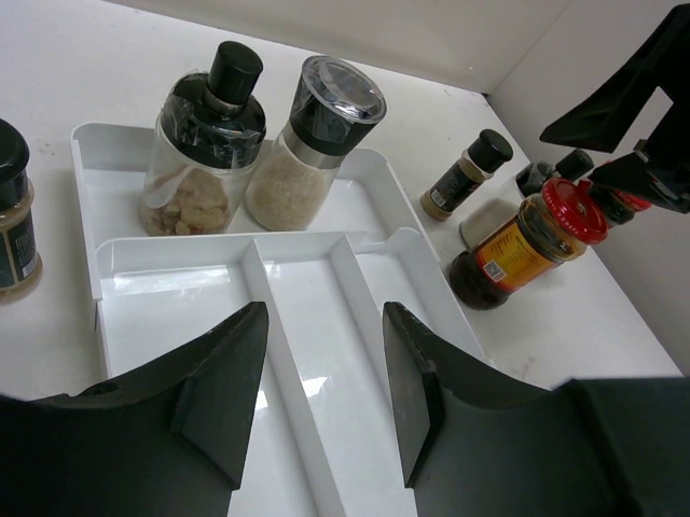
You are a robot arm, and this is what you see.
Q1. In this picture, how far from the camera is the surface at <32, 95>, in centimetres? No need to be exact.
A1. 32 centimetres

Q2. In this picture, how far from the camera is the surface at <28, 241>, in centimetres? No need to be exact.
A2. 22 centimetres

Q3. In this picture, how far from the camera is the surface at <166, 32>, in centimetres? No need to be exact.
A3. 44 centimetres

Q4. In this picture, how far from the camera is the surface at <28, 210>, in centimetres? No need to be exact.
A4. 20 centimetres

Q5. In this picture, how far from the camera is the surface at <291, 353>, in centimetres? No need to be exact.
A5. 26 centimetres

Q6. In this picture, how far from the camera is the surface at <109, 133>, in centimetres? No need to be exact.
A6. 29 centimetres

